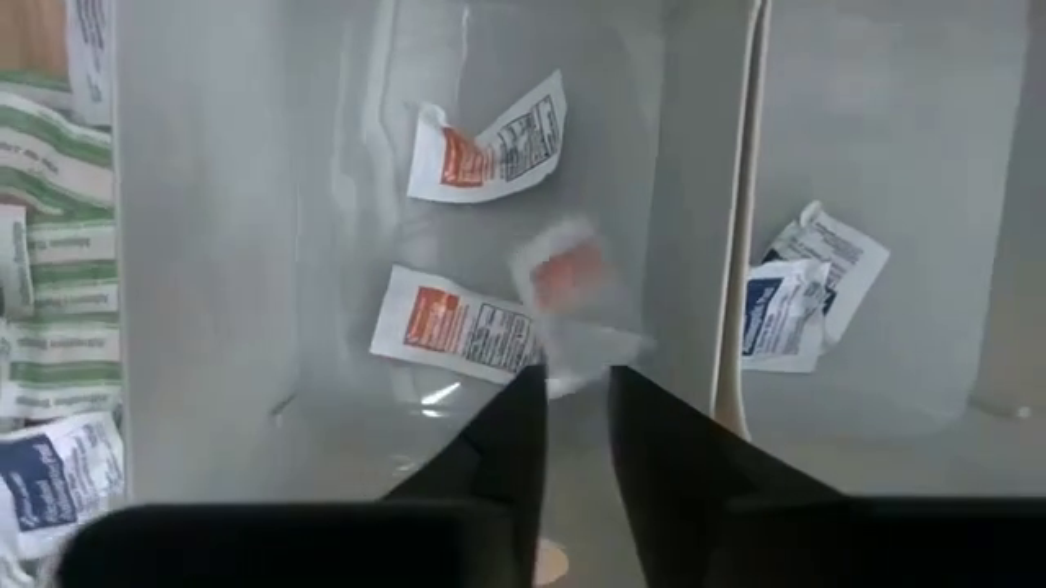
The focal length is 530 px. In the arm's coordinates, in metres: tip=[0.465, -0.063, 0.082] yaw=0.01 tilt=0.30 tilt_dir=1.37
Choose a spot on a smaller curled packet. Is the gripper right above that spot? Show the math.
Smaller curled packet: pixel (579, 304)
Going straight down, the gripper lands at: (548, 331)
Gap right in the image ≈ 0.011 m
Gap up in the image ≈ 0.010 m
Image right, in the arm's axes = (cos(yaw), sin(yaw)) = (cos(0.01), sin(0.01)) = (1.000, 0.010)
Image up, in the arm's axes = (-sin(yaw), cos(yaw)) = (-0.010, 1.000)
Move = gap right · image right + gap up · image up = 0.011 · (1.000, 0.010) + 0.010 · (-0.010, 1.000) = (0.011, 0.010) m
Target = tip + move = (0.465, -0.063) + (0.011, 0.010) = (0.476, -0.053) m
Distance to move = √(0.011² + 0.010²) = 0.015 m
Lined up (within 0.02 m)? 0.015 < 0.02, so yes
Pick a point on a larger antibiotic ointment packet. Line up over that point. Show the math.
Larger antibiotic ointment packet: pixel (466, 172)
Going straight down, the gripper lands at: (548, 331)
Gap right in the image ≈ -0.029 m
Gap up in the image ≈ 0.056 m
Image right, in the arm's axes = (cos(yaw), sin(yaw)) = (cos(0.01), sin(0.01)) = (1.000, 0.010)
Image up, in the arm's axes = (-sin(yaw), cos(yaw)) = (-0.010, 1.000)
Move = gap right · image right + gap up · image up = -0.029 · (1.000, 0.010) + 0.056 · (-0.010, 1.000) = (-0.030, 0.056) m
Target = tip + move = (0.465, -0.063) + (-0.030, 0.056) = (0.435, -0.007) m
Distance to move = √((-0.030)² + 0.056²) = 0.064 m
Lined up to begin with (within 0.02 m)? 0.064 ≥ 0.02, so no
